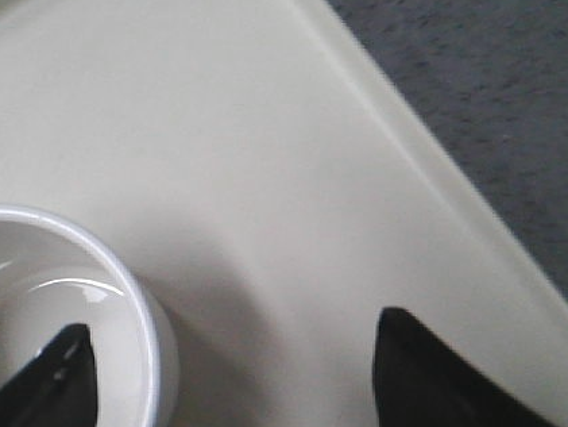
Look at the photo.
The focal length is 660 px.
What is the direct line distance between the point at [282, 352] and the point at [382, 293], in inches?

~1.7 in

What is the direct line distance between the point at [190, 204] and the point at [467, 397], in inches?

~7.3 in

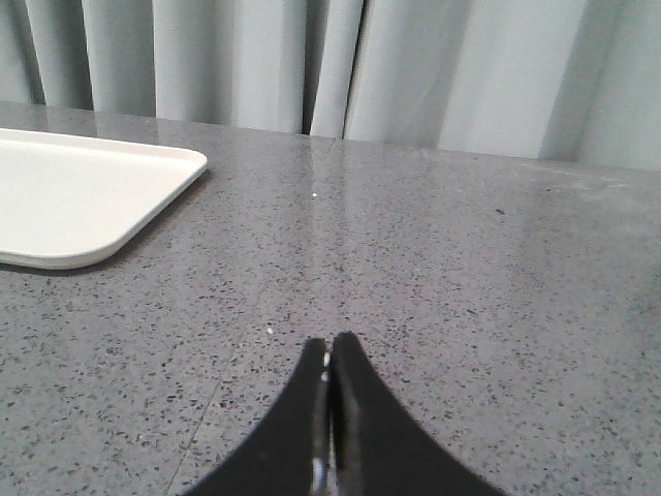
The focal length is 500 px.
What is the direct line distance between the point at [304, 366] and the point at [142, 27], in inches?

~25.1 in

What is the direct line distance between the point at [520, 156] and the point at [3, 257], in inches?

~20.8 in

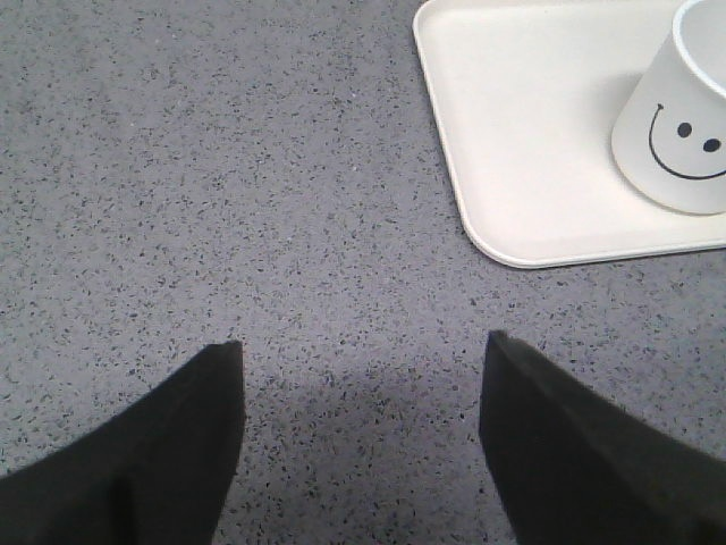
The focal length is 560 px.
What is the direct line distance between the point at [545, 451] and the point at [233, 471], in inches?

~2.3 in

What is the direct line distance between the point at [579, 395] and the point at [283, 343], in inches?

~8.3 in

